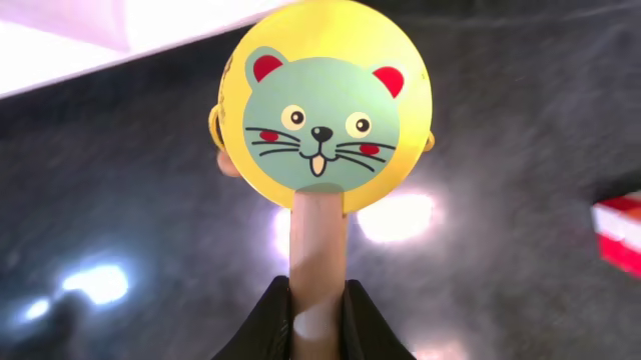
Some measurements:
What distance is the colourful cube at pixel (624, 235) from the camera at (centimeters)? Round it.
25
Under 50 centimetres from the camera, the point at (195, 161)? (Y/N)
Y
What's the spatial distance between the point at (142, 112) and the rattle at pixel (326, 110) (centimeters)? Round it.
24
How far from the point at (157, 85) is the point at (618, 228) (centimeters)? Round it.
38
